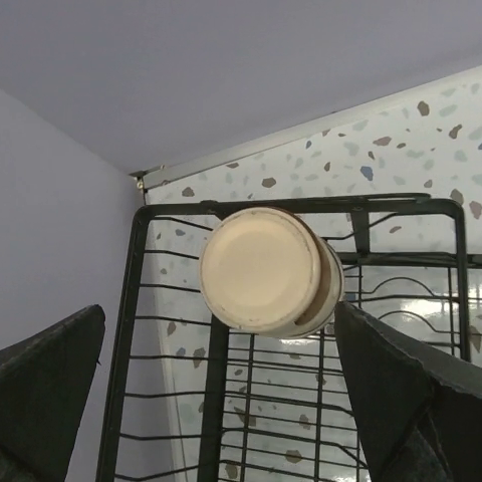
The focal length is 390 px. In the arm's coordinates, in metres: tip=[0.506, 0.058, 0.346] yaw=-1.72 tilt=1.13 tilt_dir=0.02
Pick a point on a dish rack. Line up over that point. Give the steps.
Dish rack: at (256, 407)
Going straight down, the gripper lands at: (257, 318)
Error right in the picture: about -0.087 m
Error up in the picture: about -0.081 m
Picture right, in the arm's axes = (cos(yaw), sin(yaw)) = (cos(-1.72), sin(-1.72)) = (-0.149, -0.989)
Picture up, in the arm's axes = (-sin(yaw), cos(yaw)) = (0.989, -0.149)
Move = error right * picture right + error up * picture up = -0.087 * (-0.149, -0.989) + (-0.081) * (0.989, -0.149) = (-0.067, 0.098) m
Target = tip + move = (0.506, 0.058) + (-0.067, 0.098) = (0.439, 0.156) m
Length of the move = sqrt((-0.067)^2 + 0.098^2) = 0.119 m
Already lined up (within 0.02 m)? 0.119 >= 0.02, so no
